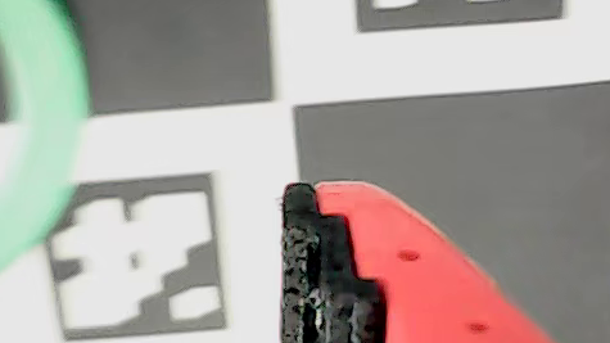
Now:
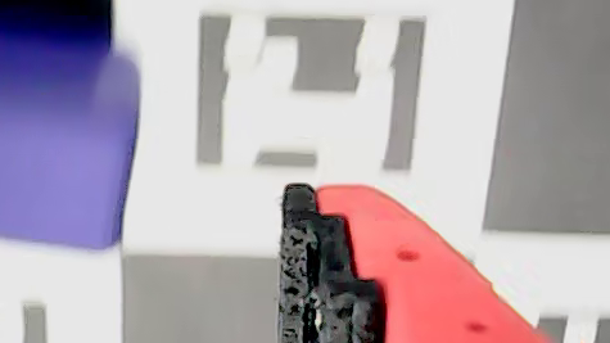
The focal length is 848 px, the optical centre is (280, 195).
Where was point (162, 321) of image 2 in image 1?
out of view
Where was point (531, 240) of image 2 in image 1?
out of view
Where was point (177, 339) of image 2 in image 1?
out of view
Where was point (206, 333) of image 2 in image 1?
out of view
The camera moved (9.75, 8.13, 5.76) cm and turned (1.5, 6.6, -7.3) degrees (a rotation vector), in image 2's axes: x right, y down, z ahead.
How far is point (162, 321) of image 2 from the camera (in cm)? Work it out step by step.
Match in image 1: out of view, so can't triangulate
Depth ≈ 17.2 cm
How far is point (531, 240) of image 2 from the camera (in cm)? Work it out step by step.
Match in image 1: out of view, so can't triangulate
Depth ≈ 16.7 cm
